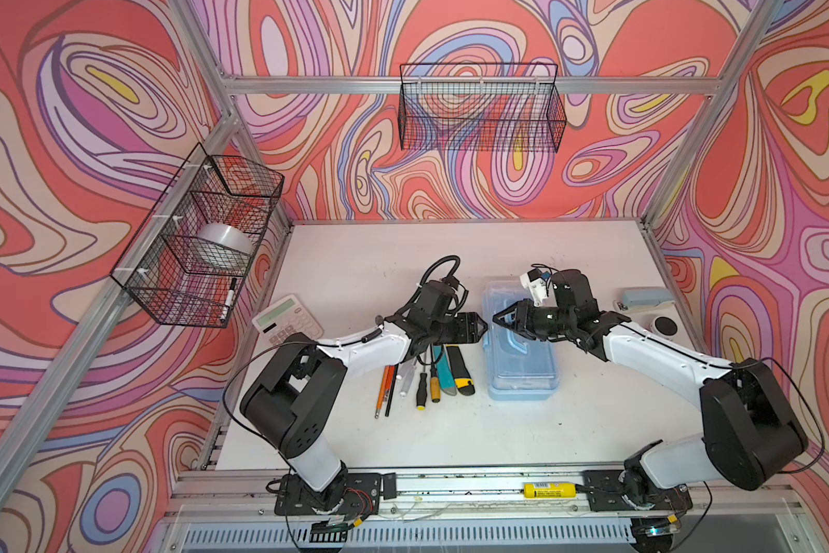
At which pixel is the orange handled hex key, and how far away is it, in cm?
(384, 382), 89.0 cm
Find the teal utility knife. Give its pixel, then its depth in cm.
(447, 380), 89.8 cm
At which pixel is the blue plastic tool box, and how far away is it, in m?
(519, 367), 0.833 m
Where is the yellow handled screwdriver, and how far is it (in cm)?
(435, 385), 87.7 cm
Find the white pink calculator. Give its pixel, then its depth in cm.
(288, 318), 97.7 cm
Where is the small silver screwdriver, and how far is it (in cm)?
(404, 371), 91.2 cm
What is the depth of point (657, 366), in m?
0.541
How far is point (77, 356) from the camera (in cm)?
53.8
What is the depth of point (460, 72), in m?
0.932
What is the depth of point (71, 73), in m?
0.566
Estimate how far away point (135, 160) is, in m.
0.679
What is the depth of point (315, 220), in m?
1.274
